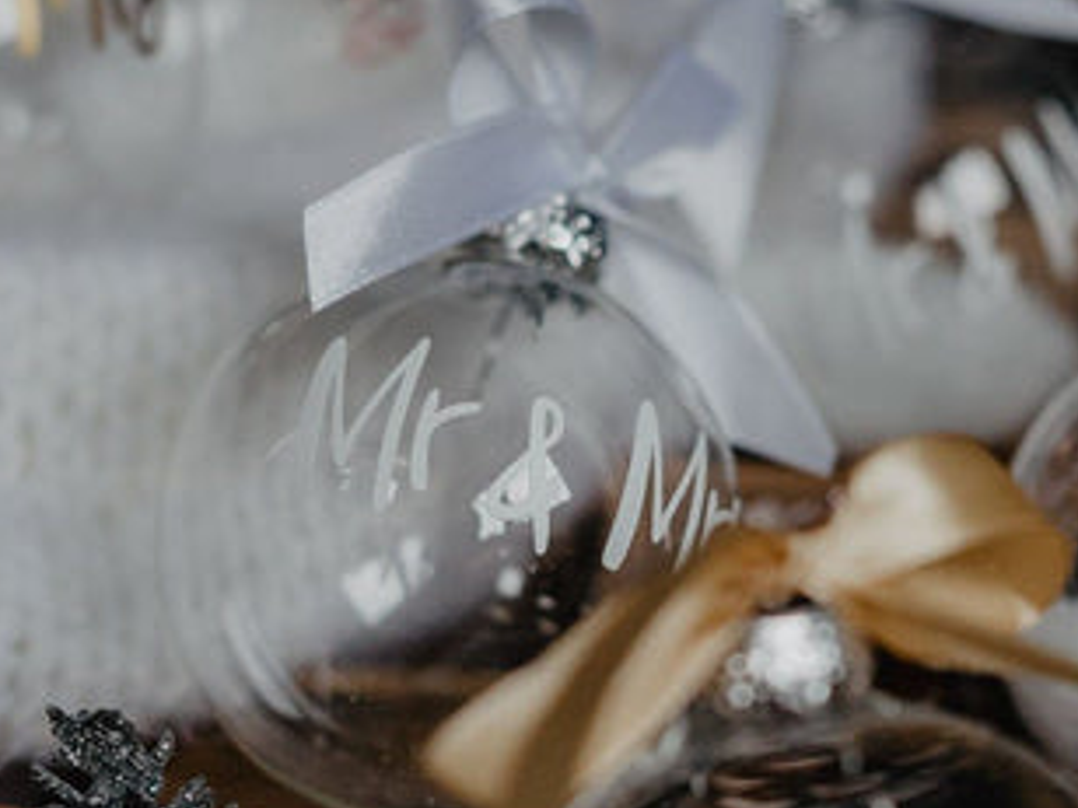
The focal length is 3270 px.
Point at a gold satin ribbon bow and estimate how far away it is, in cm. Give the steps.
Position in the image: (677, 631)
Opposite edges: (425, 764), (1048, 519)
Apparent span = √((1048 - 425)² + (764 - 519)²) = 669 px
Actual span ≈ 7.7 cm
Depth = focal length · actual span / apparent span = 3270 · 7.7 / 669 = 37.6 cm
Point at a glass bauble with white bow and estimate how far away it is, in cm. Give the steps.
Position in the image: (467, 410)
Opposite edges: (278, 774), (677, 61)
Apparent span = √((677 - 278)² + (774 - 61)²) = 817 px
Actual span ≈ 10.3 cm
Depth = focal length · actual span / apparent span = 3270 · 10.3 / 817 = 41.2 cm
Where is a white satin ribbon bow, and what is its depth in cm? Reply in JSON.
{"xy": [586, 169], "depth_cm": 43.2}
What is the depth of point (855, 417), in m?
0.500
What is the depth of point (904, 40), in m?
0.518
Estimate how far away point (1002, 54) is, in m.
0.520
